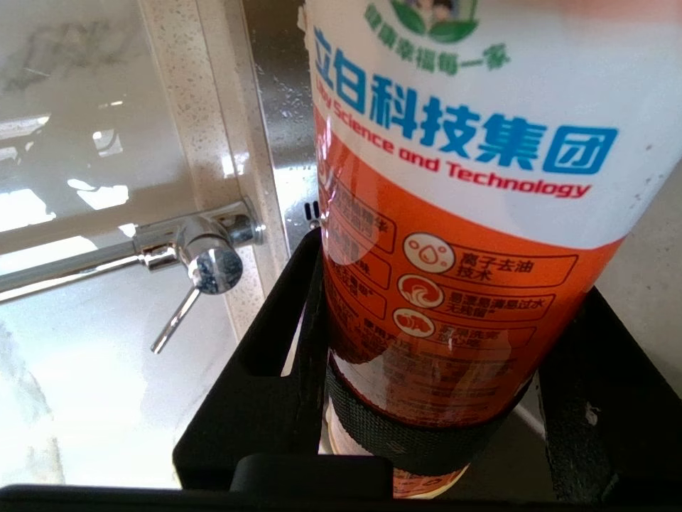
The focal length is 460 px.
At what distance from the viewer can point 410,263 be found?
5.9 centimetres

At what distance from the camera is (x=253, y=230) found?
440 mm

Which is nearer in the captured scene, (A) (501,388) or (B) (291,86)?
(A) (501,388)

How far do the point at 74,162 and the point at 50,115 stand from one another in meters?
0.04

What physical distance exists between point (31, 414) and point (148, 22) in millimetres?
416

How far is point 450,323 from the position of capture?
0.207 feet

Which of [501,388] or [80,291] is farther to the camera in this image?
[80,291]

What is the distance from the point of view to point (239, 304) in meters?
0.56

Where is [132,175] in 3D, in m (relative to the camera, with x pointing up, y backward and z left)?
(0.077, -0.464, 0.199)

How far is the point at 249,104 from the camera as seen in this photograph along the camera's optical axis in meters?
0.39

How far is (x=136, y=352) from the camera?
1.767 feet

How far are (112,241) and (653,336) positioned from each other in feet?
1.62

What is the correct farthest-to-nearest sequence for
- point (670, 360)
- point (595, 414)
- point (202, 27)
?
point (202, 27), point (670, 360), point (595, 414)

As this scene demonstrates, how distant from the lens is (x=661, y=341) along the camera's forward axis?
12.77 inches

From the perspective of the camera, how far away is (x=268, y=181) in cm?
42.5

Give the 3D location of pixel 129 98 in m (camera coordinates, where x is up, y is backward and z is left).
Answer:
(0.143, -0.438, 0.190)

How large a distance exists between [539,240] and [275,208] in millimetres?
397

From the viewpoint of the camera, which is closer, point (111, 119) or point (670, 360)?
point (670, 360)

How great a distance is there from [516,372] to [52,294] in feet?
1.66

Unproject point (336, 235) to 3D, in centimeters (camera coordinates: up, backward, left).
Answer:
(0.3, -6.8, 0.0)

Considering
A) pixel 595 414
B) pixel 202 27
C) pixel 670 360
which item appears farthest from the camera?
pixel 202 27

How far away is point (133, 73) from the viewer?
43.2 cm
